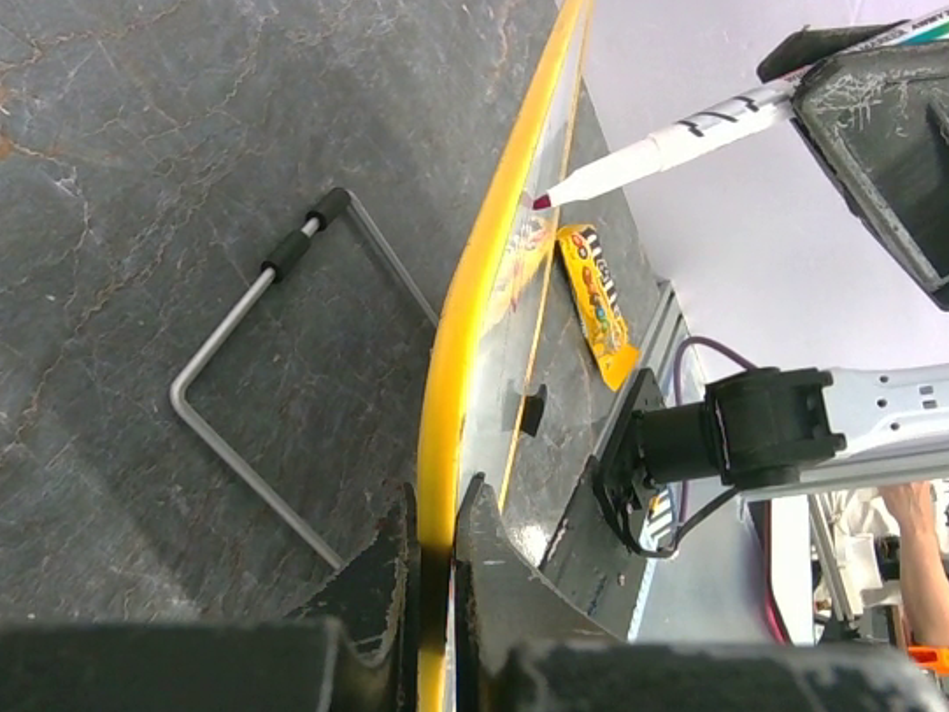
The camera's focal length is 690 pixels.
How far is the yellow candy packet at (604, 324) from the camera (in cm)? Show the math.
Real span ≈ 13.8 cm
Opposite edges: (570, 227), (624, 379)
Span in the image = sqrt((624 - 570)^2 + (379 - 227)^2) = 161 px
Distance from the camera = focal length * real span / span in the image = 690 * 13.8 / 161 = 59.1 cm
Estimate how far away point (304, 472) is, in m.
0.276
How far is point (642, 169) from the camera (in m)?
0.173
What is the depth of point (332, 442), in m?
0.293
